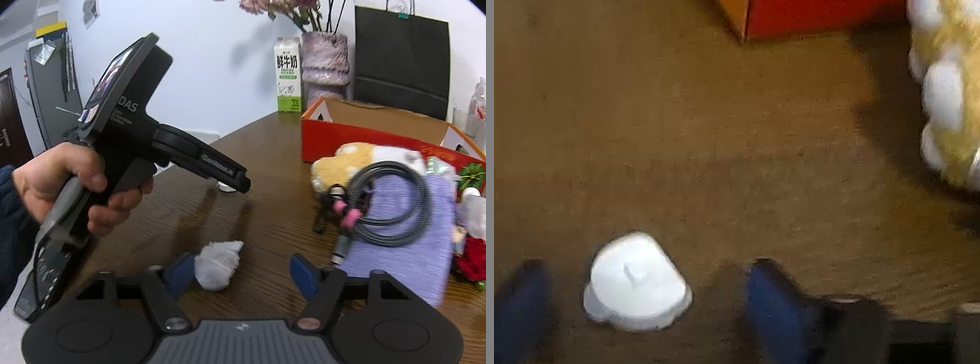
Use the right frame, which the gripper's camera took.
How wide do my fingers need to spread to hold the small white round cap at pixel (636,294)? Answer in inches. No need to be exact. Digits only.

1

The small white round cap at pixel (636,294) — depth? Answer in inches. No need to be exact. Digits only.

6

